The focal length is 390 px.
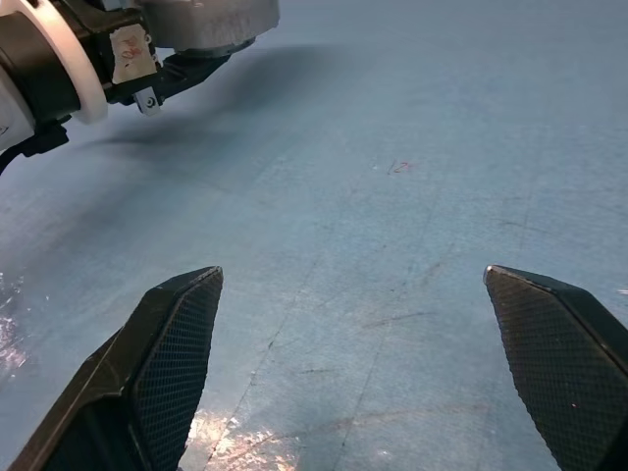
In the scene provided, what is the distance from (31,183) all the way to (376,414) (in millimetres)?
291

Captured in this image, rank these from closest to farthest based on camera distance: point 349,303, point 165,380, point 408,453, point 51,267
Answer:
point 165,380
point 408,453
point 349,303
point 51,267

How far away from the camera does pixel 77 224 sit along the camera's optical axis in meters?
0.236

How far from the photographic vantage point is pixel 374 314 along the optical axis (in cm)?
15.2

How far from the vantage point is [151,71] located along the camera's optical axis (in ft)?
0.663

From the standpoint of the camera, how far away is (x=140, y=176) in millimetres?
256

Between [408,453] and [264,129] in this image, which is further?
[264,129]

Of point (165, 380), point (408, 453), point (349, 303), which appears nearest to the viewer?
point (165, 380)

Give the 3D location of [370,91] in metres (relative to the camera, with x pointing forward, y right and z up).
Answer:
(0.263, 0.042, 0.098)

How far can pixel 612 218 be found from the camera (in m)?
0.158

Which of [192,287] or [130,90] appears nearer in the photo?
[192,287]

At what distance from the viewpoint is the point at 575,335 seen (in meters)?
0.069

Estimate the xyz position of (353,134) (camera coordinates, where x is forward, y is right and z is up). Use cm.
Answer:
(23.5, 2.7, 6.1)

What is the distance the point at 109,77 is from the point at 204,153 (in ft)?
0.250

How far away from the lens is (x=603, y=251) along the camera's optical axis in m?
0.148

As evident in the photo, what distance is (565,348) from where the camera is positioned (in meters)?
0.071

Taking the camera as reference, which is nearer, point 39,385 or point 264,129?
point 39,385

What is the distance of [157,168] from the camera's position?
0.257m

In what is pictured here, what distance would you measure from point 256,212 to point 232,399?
9.9 cm

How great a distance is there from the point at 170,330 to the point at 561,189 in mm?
175

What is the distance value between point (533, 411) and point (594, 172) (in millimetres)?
141

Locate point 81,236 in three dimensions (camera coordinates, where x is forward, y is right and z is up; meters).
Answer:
(0.225, -0.133, -0.001)
